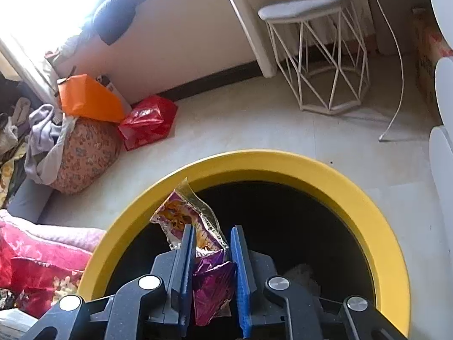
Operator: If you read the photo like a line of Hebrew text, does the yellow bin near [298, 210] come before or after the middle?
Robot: before
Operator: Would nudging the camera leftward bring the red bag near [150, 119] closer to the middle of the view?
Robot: yes
